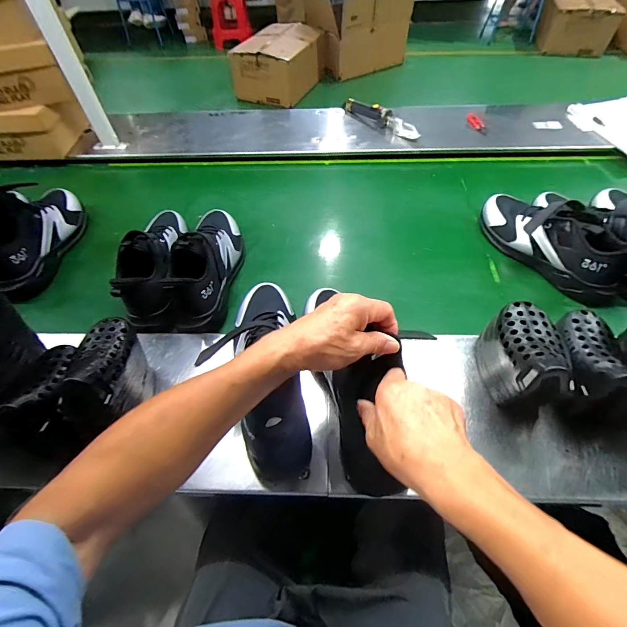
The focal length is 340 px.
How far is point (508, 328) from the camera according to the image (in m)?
0.41

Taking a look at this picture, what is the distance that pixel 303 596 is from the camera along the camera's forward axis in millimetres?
483

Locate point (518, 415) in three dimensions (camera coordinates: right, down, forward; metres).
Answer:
(0.280, 0.140, 0.460)

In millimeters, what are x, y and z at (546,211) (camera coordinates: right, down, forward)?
(413, -181, 597)

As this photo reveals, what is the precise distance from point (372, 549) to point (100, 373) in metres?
0.48

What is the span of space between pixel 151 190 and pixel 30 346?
26.97 inches

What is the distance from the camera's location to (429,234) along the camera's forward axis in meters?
0.73

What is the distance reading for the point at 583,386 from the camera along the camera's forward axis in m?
0.41

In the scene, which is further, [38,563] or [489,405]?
[489,405]

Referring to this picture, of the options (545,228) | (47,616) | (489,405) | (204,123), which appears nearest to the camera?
(47,616)

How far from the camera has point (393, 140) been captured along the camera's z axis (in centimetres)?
93.6

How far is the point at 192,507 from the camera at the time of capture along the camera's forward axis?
837 mm

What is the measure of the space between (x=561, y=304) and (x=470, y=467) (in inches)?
20.38

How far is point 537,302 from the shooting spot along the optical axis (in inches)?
24.73

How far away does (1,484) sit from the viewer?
1.404ft

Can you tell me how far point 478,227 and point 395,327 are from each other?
0.50 m

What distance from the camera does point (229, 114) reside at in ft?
3.42

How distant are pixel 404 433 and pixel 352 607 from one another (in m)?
0.36

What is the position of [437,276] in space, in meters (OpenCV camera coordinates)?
(0.240, -0.072, 0.652)

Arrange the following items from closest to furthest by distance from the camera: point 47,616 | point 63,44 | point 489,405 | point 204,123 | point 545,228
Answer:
1. point 47,616
2. point 489,405
3. point 545,228
4. point 63,44
5. point 204,123

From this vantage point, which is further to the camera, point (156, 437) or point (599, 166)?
point (599, 166)

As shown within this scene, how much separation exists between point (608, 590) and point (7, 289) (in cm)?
83.8

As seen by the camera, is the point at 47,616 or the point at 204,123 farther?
the point at 204,123
